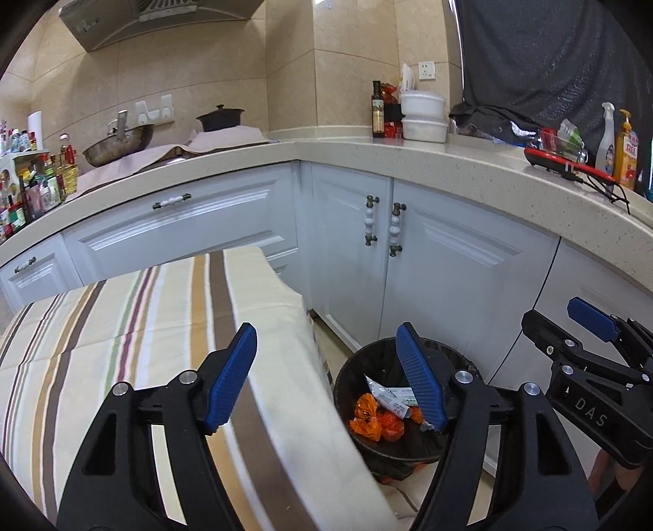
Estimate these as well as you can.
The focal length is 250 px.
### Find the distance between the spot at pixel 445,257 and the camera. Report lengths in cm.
43.4

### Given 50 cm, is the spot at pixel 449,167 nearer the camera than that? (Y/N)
Y

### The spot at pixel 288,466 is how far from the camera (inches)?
5.8

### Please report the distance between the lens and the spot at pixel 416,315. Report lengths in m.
0.547

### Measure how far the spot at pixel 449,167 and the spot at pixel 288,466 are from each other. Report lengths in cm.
41.9

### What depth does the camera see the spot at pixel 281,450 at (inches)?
6.3

